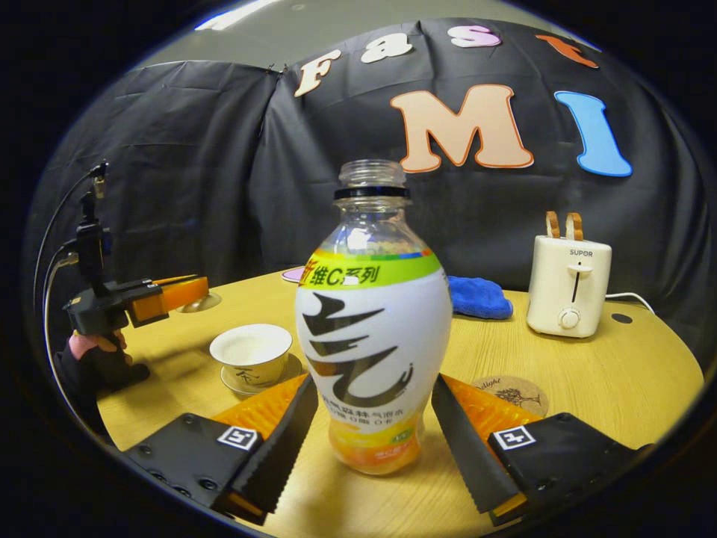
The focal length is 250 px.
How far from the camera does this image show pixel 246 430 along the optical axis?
6.5 cm

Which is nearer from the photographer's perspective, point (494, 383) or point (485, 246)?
point (494, 383)

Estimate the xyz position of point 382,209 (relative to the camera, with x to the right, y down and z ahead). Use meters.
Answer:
(0.009, -0.026, 0.090)

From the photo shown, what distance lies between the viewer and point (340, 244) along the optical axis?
87 mm

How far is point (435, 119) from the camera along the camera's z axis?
565 mm

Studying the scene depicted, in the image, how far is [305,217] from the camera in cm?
100.1

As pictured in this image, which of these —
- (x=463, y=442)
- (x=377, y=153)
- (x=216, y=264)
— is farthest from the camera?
(x=216, y=264)

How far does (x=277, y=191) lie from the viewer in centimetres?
104.4

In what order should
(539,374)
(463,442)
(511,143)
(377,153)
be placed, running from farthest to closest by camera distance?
(377,153), (511,143), (539,374), (463,442)

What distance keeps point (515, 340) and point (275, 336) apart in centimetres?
34.4

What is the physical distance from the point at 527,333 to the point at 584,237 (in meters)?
0.355

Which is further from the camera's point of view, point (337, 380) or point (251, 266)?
point (251, 266)

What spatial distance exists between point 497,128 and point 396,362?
70.9cm

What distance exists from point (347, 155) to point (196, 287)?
2.486 feet

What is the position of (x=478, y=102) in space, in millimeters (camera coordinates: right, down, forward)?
(328, -554, 468)

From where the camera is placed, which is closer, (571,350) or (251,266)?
(571,350)

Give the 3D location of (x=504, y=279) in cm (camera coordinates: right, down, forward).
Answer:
(39.7, 3.2, 56.9)

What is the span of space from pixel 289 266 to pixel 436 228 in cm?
71.6

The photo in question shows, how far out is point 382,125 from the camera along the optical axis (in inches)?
27.04

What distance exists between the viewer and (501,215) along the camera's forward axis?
53.6cm

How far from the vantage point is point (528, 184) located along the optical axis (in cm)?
46.5

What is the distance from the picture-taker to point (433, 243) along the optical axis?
0.674m

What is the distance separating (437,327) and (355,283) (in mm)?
36
